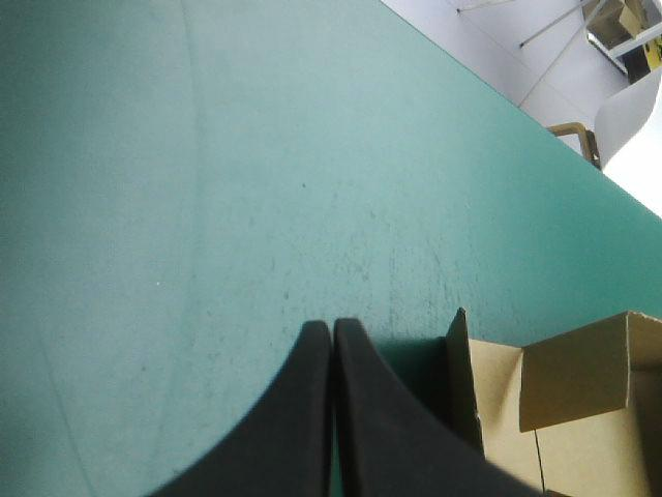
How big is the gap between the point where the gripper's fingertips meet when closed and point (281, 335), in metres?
0.197

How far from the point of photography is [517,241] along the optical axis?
0.533 metres

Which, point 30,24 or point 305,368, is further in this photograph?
point 30,24

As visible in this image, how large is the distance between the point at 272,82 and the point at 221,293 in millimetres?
169

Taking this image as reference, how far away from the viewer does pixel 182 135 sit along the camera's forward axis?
0.315 m

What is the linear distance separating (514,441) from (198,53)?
0.375 metres

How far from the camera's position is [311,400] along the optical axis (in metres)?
0.083

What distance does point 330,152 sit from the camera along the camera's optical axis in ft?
1.297

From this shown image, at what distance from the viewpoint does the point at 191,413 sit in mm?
262

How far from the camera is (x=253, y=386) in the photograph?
11.38 inches

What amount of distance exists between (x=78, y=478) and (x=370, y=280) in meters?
0.218

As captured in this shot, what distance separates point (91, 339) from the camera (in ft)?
0.802

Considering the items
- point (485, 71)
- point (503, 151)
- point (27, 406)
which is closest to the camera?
point (27, 406)

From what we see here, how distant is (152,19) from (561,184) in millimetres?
524

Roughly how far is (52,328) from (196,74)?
0.598ft

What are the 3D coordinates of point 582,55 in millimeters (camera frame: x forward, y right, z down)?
(3341, 1650, -1084)

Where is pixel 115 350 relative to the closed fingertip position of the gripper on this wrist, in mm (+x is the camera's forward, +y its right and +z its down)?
(129, -104, 30)

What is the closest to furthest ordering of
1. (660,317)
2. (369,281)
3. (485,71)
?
(369,281) → (660,317) → (485,71)

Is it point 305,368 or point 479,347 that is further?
point 479,347

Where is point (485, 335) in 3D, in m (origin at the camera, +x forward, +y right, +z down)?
(0.443, 0.136, 0.097)

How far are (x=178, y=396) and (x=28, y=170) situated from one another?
0.134m

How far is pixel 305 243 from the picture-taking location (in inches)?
13.71

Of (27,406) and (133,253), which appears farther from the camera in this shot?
(133,253)

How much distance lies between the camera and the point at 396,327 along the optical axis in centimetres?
37.7

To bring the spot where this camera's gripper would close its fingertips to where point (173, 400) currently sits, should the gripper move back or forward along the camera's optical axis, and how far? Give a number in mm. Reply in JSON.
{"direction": "forward", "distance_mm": 139}

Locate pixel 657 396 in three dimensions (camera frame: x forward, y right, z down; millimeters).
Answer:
(546, 349, 183)

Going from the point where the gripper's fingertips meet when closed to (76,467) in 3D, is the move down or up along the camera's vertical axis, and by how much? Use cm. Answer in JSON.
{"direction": "down", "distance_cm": 7.4}
